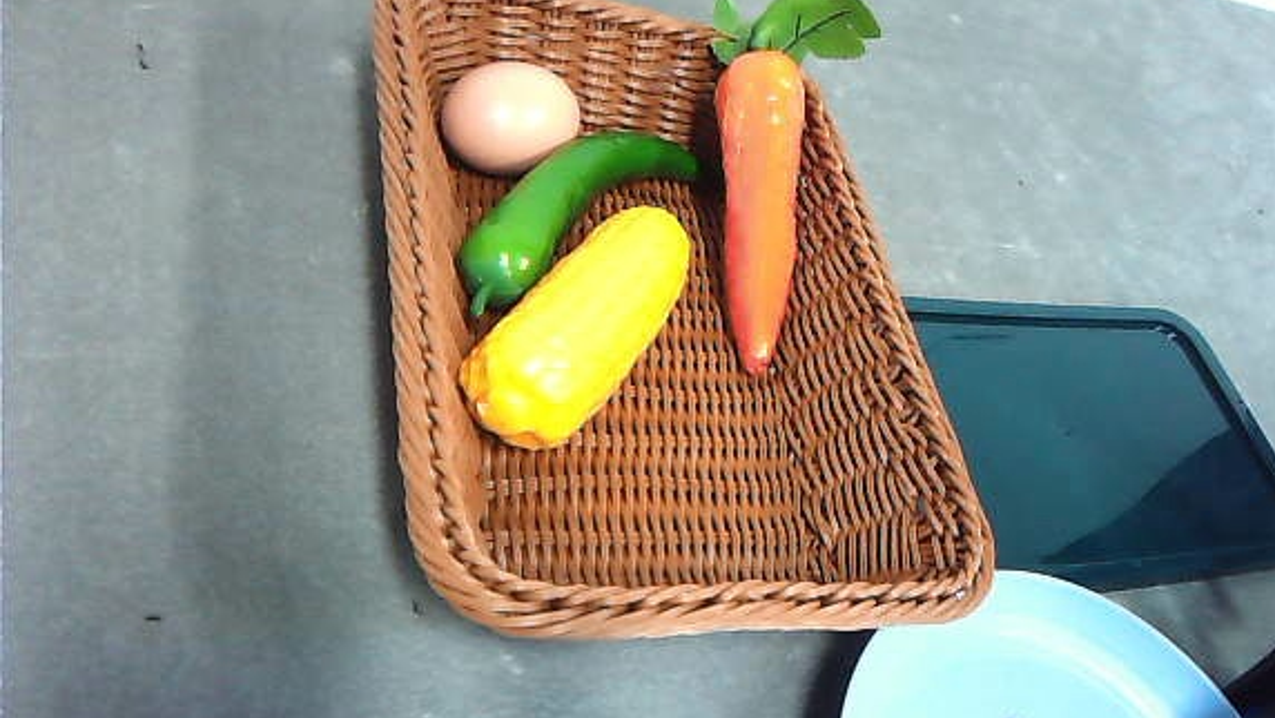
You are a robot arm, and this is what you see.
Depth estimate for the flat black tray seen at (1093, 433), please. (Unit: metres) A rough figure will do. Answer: roughly 0.51 metres
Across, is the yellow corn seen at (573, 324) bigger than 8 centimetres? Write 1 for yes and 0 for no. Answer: 0
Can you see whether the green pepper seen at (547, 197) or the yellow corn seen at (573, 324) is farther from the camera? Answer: the green pepper
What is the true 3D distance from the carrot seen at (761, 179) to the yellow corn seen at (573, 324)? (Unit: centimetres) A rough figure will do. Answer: roughly 13 centimetres
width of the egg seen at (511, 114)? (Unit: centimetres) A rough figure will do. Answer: roughly 5 centimetres
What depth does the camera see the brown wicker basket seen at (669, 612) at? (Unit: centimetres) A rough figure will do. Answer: roughly 29 centimetres
